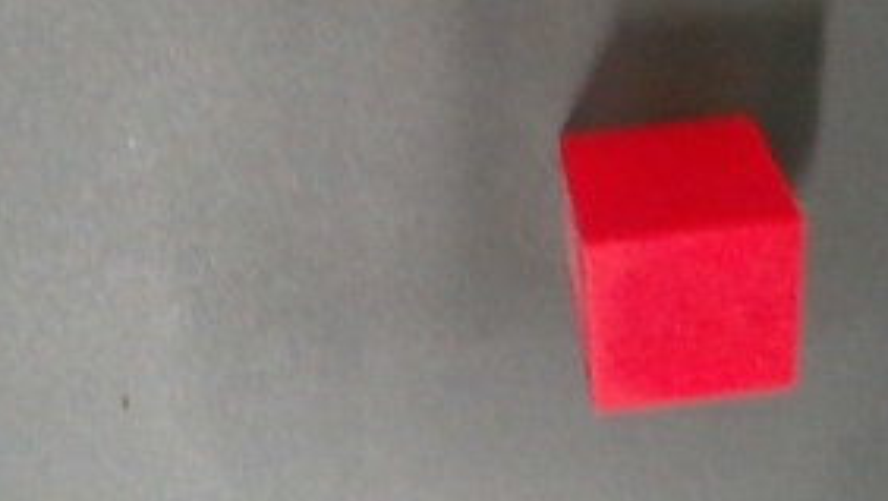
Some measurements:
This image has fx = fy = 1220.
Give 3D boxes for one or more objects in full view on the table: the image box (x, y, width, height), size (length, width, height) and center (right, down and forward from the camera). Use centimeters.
1. red cube: [561, 117, 242, 296], [3.6, 3.5, 3.8], [3.9, 0.0, 20.9] cm

